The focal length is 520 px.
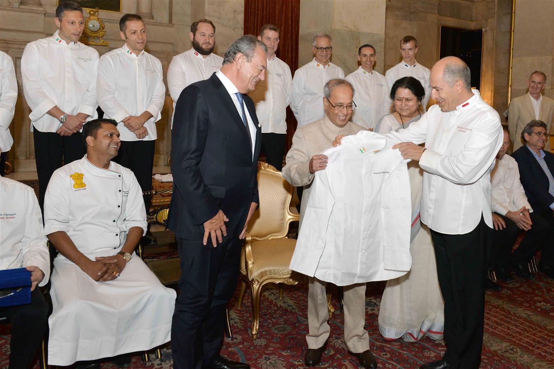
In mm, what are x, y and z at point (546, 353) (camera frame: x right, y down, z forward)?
(1736, 1087, 3363)

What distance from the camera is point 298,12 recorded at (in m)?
8.82

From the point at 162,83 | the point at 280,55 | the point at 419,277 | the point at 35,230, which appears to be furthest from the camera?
the point at 280,55

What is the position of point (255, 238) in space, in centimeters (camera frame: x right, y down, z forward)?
(-16, 40, 395)

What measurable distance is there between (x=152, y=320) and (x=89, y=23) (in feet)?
18.5

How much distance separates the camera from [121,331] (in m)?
2.80

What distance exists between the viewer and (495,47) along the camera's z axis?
1173 cm

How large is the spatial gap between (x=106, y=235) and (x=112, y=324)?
601 millimetres

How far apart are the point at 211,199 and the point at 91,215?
1009 mm

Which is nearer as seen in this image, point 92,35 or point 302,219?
point 302,219

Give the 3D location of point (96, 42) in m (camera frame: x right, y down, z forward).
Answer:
(-2.59, -2.04, 7.50)

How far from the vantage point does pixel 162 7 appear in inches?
324

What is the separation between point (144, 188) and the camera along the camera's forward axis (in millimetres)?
4316

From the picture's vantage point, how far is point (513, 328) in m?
3.77

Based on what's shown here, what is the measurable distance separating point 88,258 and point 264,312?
1431 millimetres

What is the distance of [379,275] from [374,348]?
62 centimetres

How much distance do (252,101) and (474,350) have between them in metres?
1.80

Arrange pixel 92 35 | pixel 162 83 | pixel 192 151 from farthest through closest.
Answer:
pixel 92 35, pixel 162 83, pixel 192 151

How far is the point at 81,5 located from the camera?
24.6 feet

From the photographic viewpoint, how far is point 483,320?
2.82 metres

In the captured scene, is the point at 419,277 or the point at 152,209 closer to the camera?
the point at 419,277

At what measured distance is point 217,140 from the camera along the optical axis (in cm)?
251

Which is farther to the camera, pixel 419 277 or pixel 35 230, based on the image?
pixel 419 277
